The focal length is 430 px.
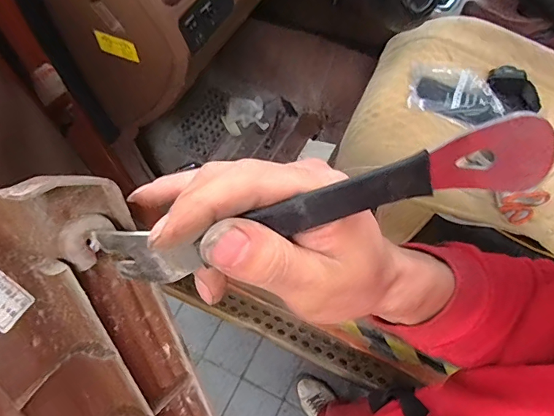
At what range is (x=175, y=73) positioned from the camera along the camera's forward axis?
67.7cm

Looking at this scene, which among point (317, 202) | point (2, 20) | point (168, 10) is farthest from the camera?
point (2, 20)

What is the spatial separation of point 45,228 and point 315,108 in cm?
114.0

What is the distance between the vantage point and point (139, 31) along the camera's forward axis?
624mm

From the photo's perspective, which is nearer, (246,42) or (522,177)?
(522,177)

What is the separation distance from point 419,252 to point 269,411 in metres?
1.24

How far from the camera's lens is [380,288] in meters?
0.23

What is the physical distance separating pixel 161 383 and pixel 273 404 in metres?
1.24

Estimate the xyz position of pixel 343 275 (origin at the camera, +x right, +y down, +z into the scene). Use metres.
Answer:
(0.032, 0.032, 0.202)

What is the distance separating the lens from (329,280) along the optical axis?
200 mm

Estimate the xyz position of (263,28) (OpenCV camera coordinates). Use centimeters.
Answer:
(-3.5, -46.5, 117.4)

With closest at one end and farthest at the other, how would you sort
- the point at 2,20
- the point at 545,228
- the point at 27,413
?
the point at 27,413
the point at 2,20
the point at 545,228

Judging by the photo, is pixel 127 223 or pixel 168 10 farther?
pixel 168 10

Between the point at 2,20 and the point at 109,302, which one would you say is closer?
the point at 109,302

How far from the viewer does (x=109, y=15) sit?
0.62 meters

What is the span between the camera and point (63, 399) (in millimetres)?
225

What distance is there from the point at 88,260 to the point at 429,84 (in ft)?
2.68

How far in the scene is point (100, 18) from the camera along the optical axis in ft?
2.06

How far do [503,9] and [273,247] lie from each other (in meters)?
1.17

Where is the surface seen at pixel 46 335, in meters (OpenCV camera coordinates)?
(-0.114, 0.064, 0.214)

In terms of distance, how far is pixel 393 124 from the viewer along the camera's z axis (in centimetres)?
86.6

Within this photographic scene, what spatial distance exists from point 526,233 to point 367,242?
0.68 m

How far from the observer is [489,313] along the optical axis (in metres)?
0.31
